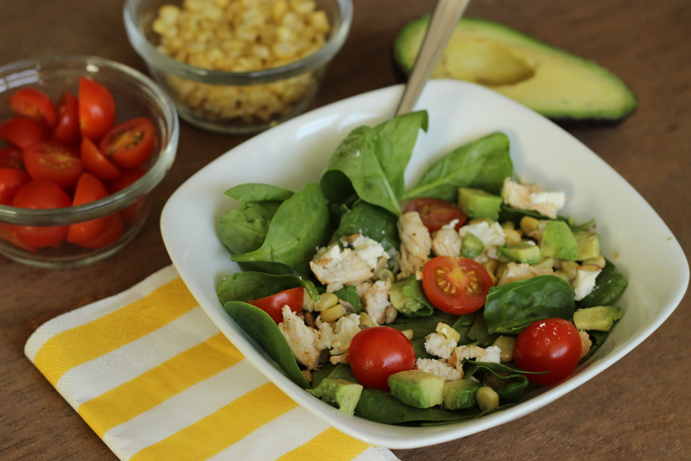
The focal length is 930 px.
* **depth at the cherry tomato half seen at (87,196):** 37.6 centimeters.
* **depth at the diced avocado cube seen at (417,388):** 31.3 centimeters.
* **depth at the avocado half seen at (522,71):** 48.1 centimeters.
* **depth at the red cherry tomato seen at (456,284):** 35.8 centimeters.
